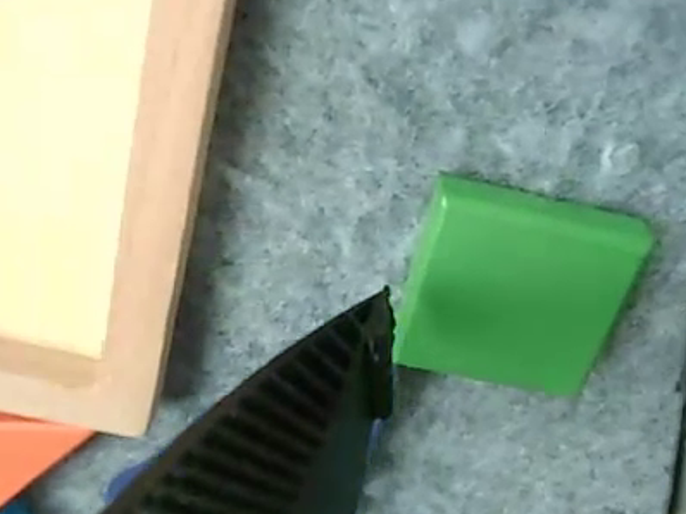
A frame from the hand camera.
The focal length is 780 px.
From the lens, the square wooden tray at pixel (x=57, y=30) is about 112 millimeters away.
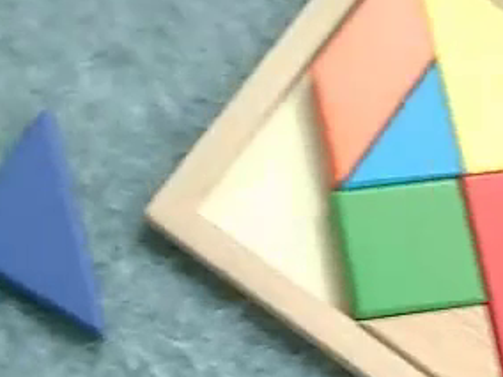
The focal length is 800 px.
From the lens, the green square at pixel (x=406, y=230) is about 214 millimeters away.
